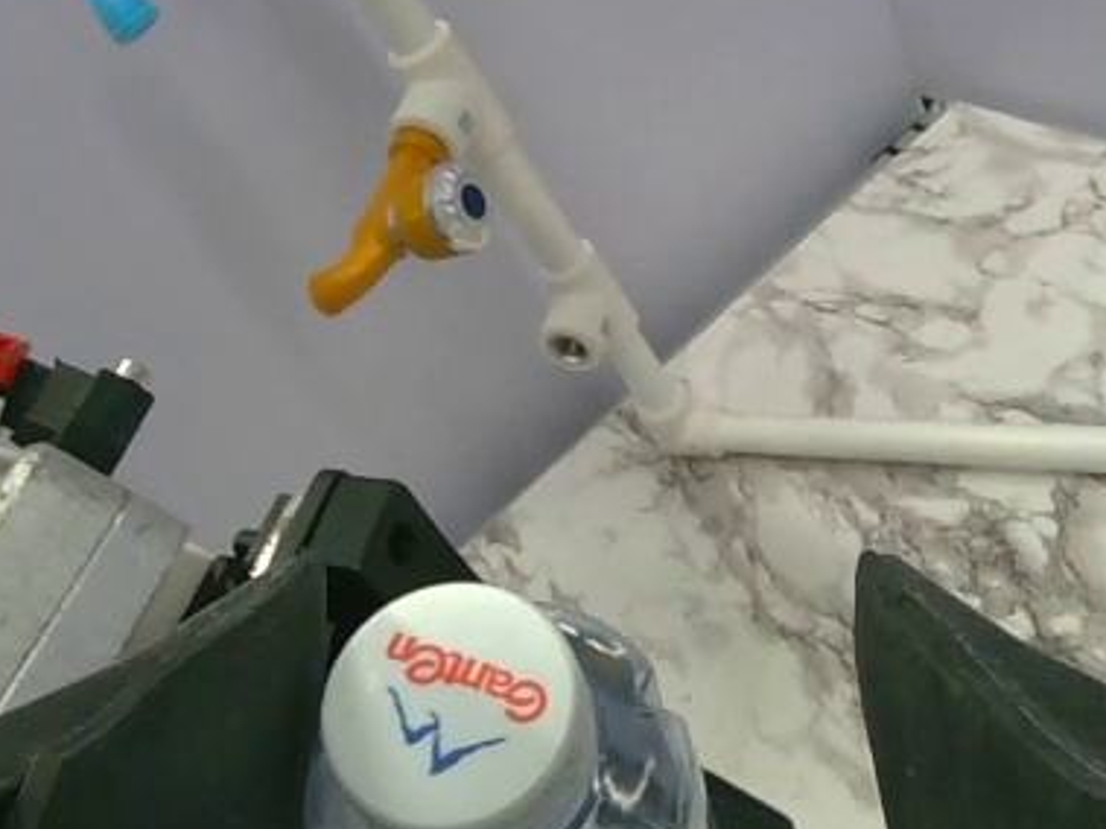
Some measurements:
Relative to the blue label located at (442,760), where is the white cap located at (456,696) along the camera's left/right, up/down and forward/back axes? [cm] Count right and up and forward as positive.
0.1, 0.6, 0.4

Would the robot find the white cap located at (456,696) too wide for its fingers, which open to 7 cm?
no

